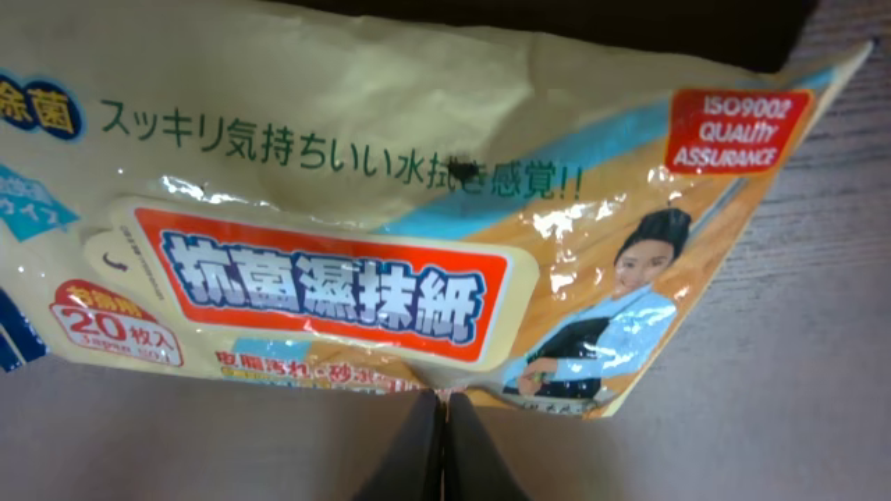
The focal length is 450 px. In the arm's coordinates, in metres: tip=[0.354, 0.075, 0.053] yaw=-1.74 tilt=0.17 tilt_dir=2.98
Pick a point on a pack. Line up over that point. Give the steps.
Pack: pixel (348, 209)
Spot straight below the gripper: (441, 318)
Offset right in the image ≈ -0.020 m
Offset up in the image ≈ 0.035 m
Image right, in the arm's axes = (cos(yaw), sin(yaw)) = (cos(-1.74), sin(-1.74)) = (-0.168, -0.986)
Image up, in the arm's axes = (-sin(yaw), cos(yaw)) = (0.986, -0.168)
Move = offset right · image right + offset up · image up = -0.020 · (-0.168, -0.986) + 0.035 · (0.986, -0.168) = (0.038, 0.014) m
Goal = tip + move = (0.354, 0.075) + (0.038, 0.014) = (0.392, 0.089) m
Distance to move = √(0.038² + 0.014²) = 0.040 m
Lined up already (within 0.02 m)? 0.040 ≥ 0.02, so no
